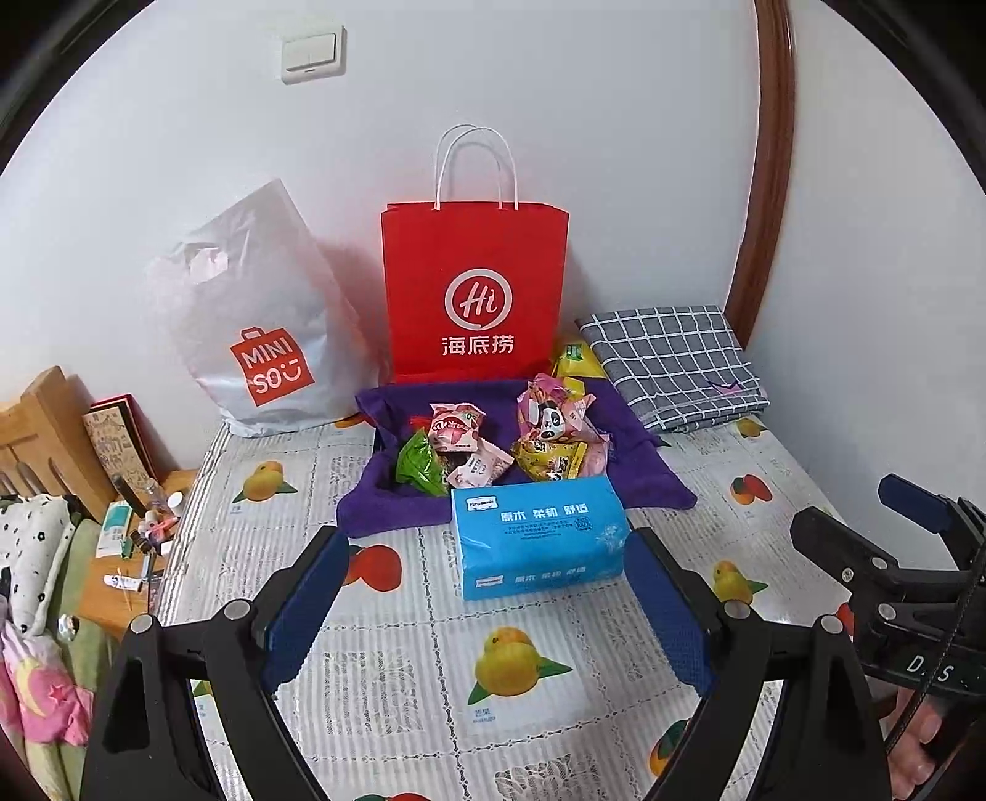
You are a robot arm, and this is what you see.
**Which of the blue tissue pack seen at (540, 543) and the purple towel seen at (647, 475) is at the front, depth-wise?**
blue tissue pack

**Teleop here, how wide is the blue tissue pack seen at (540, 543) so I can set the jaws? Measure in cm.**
9.9

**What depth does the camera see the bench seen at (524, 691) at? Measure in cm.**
24.8

